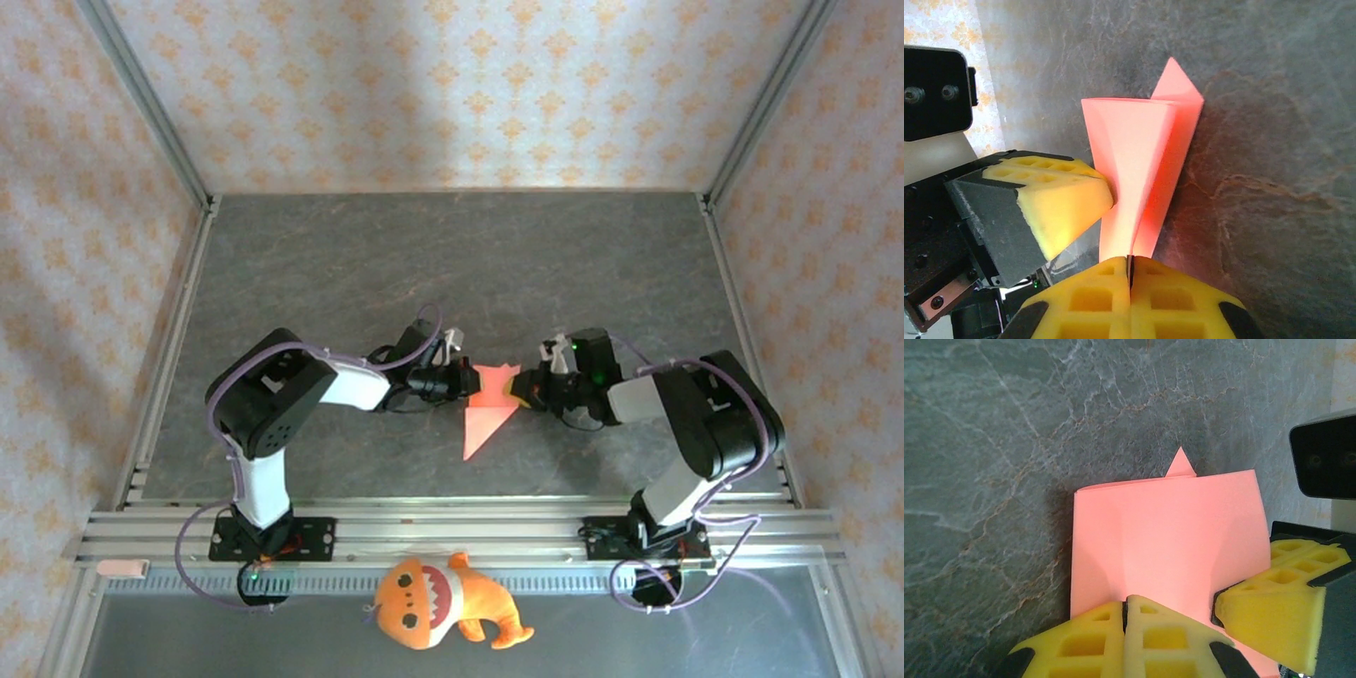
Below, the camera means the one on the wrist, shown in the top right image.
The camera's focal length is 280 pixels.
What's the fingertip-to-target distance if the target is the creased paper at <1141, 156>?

39 mm

